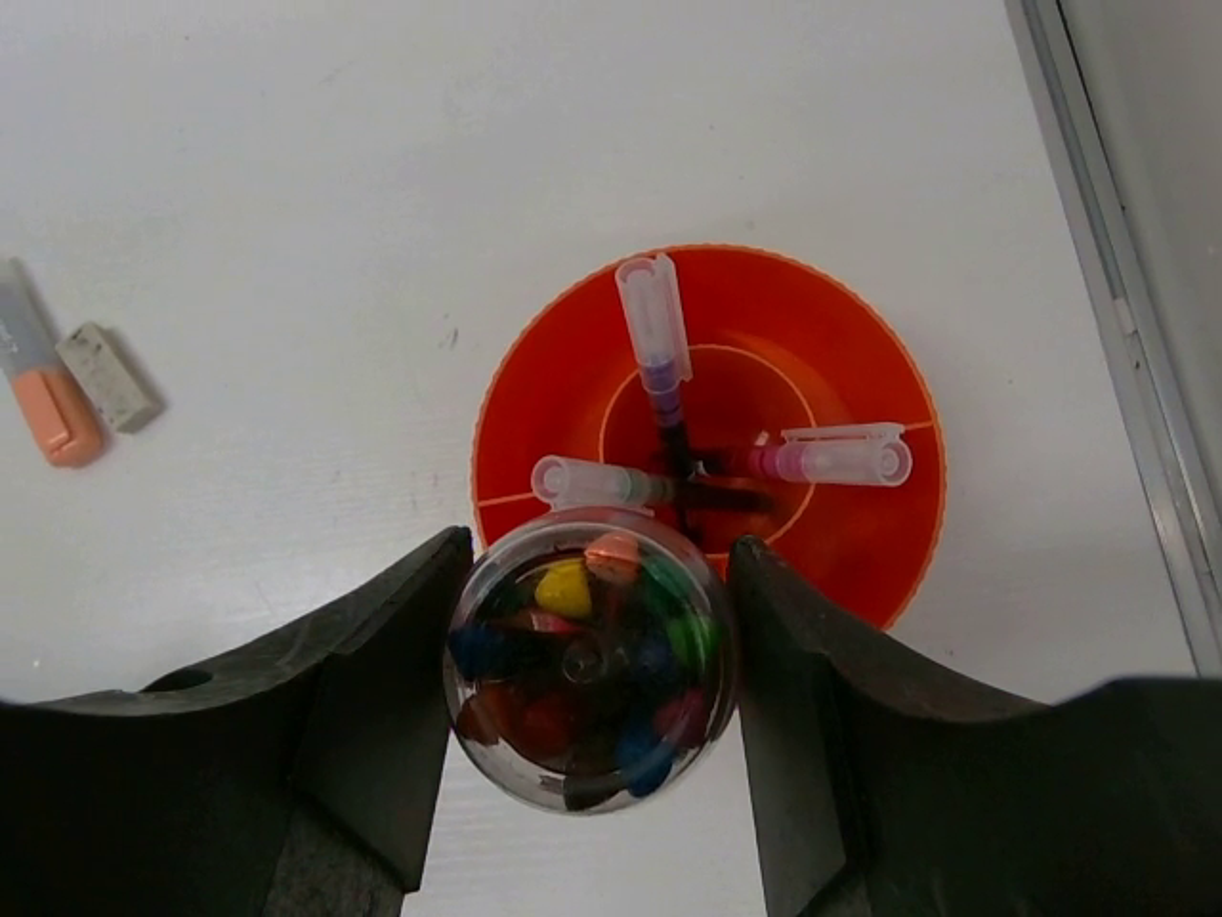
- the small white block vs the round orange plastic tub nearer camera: round orange plastic tub
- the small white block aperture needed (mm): 22
